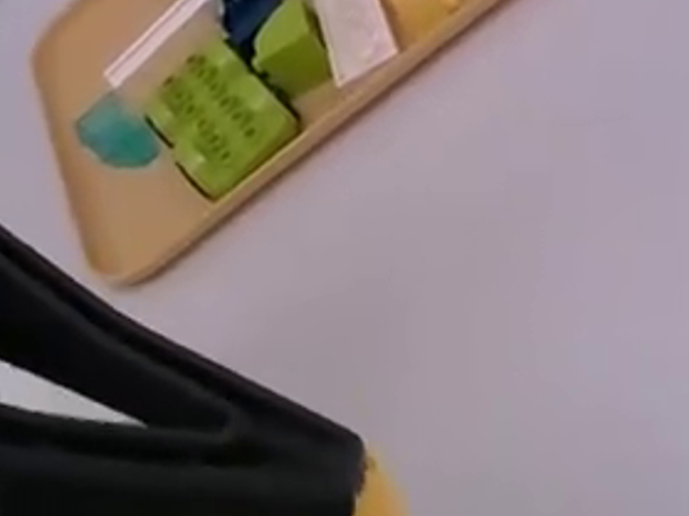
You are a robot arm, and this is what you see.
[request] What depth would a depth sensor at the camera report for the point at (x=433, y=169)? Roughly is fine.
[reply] 43 centimeters
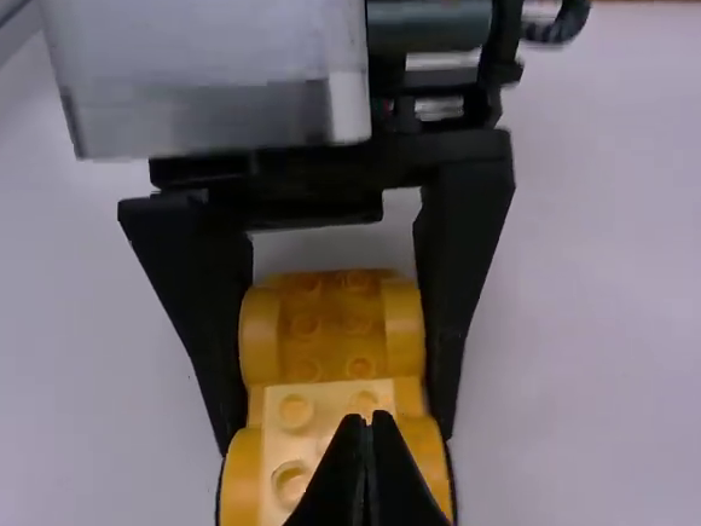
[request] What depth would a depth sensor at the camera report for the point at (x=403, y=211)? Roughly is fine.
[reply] 21 centimeters
